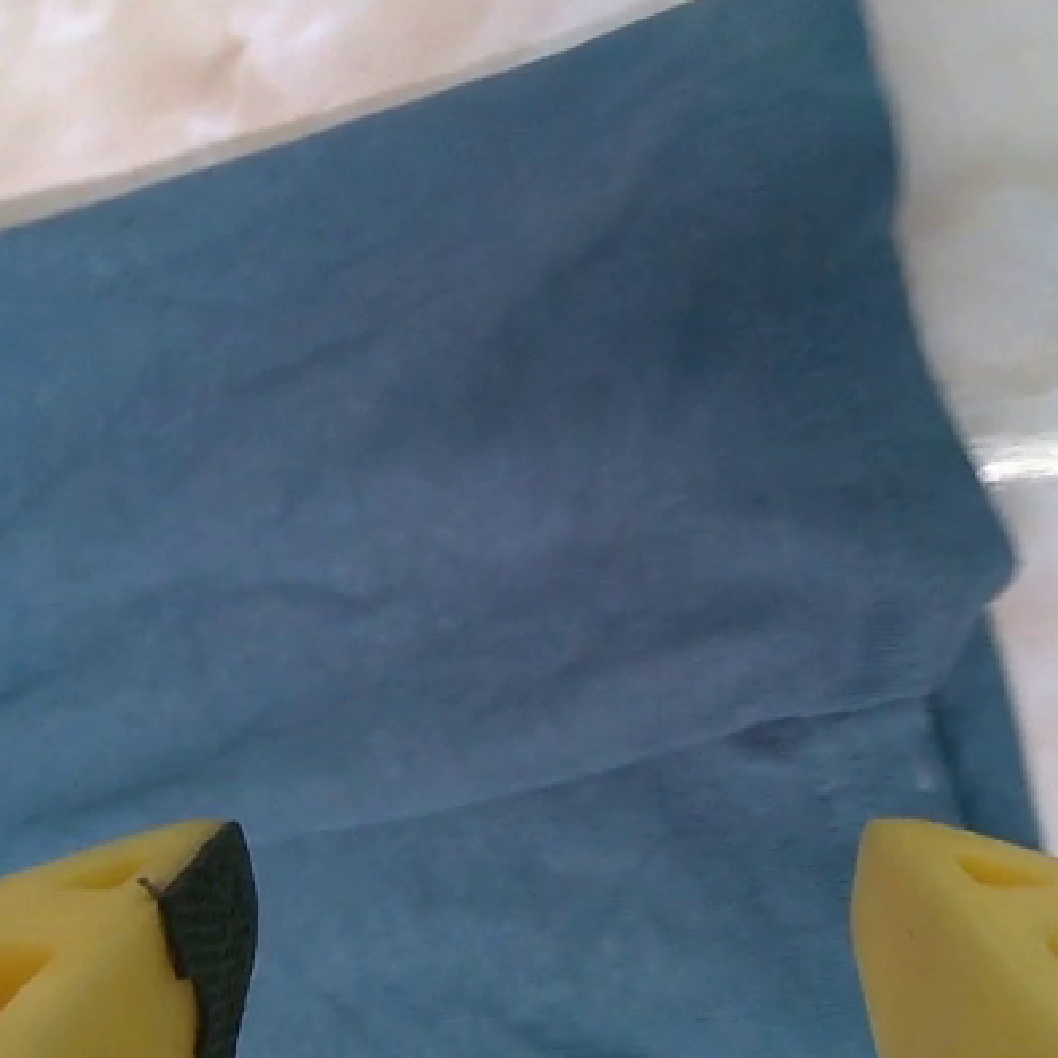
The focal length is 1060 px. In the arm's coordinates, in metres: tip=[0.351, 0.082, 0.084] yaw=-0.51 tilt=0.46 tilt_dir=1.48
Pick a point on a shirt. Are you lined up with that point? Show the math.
Shirt: pixel (361, 441)
Spot straight below the gripper: (643, 685)
Gap right in the image ≈ -0.046 m
Gap up in the image ≈ 0.039 m
Image right, in the arm's axes = (cos(yaw), sin(yaw)) = (cos(-0.51), sin(-0.51)) = (0.873, -0.488)
Image up, in the arm's axes = (-sin(yaw), cos(yaw)) = (0.488, 0.873)
Move = gap right · image right + gap up · image up = -0.046 · (0.873, -0.488) + 0.039 · (0.488, 0.873) = (-0.021, 0.056) m
Goal = tip + move = (0.351, 0.082) + (-0.021, 0.056) = (0.330, 0.138) m
Length of the move = √((-0.021)² + 0.056²) = 0.060 m
Lined up (within 0.02 m)? 0.060 ≥ 0.02, so no
